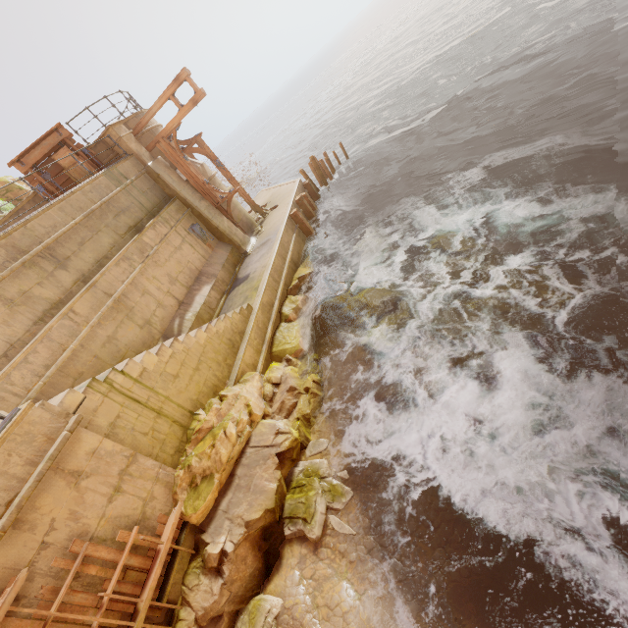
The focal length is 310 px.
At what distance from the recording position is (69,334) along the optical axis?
8.12 m

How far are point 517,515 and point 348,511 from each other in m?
2.81

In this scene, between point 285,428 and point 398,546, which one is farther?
point 285,428

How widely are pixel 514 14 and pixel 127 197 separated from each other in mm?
29543

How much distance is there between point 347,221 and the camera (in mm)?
16672

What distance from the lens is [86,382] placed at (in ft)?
19.0

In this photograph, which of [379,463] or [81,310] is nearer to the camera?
[379,463]

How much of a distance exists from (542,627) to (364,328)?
653 cm

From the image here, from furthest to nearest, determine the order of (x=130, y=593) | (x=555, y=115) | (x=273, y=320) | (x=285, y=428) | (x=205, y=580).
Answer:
(x=555, y=115), (x=273, y=320), (x=285, y=428), (x=205, y=580), (x=130, y=593)

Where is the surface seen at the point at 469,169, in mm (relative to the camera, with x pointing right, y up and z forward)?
(6331, 5891, 12781)

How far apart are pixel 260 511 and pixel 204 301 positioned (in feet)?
26.0

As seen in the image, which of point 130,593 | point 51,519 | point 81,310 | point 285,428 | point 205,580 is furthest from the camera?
point 81,310

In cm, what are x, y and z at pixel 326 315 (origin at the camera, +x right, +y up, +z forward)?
(48, -6, 1216)

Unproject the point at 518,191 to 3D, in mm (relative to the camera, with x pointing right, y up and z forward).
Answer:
(6536, 3903, 10031)

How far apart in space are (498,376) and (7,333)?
10.8 m

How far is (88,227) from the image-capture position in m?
9.89

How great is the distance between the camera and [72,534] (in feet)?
15.4

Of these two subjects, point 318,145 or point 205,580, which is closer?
point 205,580

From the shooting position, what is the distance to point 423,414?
657cm

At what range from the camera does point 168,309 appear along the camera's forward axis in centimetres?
1092

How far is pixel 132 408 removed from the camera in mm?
6148

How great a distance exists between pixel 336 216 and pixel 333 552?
15973 mm

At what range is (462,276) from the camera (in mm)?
8273
